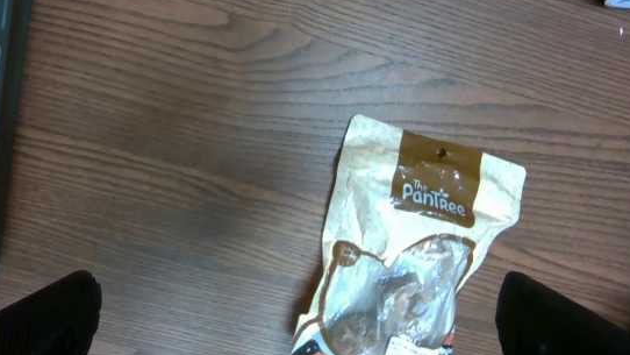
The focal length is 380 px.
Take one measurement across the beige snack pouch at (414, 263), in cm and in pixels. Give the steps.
Actual size ≈ 12.8 cm
Edges: (322, 240), (467, 277)
Apparent size = sqrt((467 - 322)^2 + (277 - 240)^2) = 150 px
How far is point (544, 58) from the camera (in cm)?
30.5
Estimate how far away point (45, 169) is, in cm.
29.3
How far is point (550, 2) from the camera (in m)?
0.299
